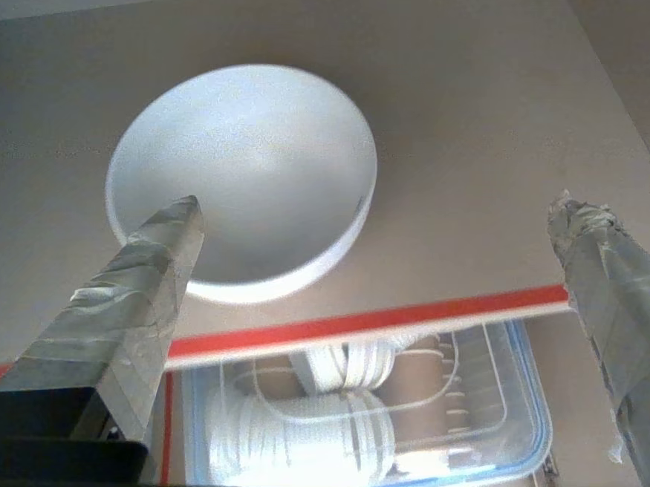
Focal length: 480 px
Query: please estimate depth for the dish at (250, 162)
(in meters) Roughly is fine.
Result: 0.27 m.
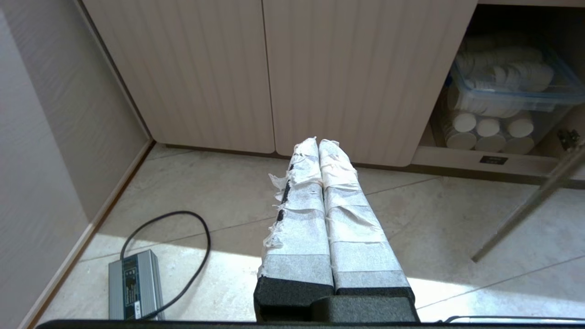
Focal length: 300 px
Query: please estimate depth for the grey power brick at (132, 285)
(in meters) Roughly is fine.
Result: 0.72 m.
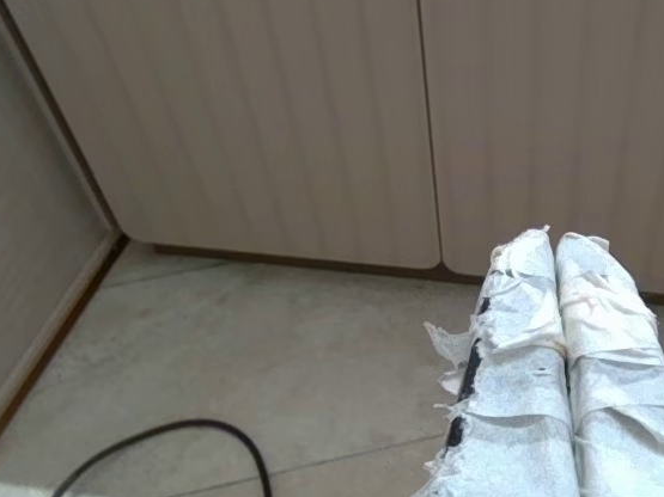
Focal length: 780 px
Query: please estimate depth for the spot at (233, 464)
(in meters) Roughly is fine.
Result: 0.90 m.
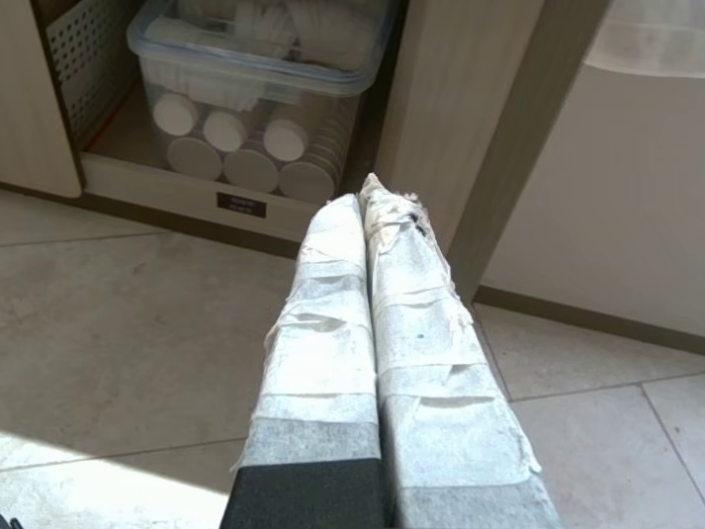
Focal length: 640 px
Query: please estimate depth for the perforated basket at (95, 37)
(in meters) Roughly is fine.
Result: 0.87 m.
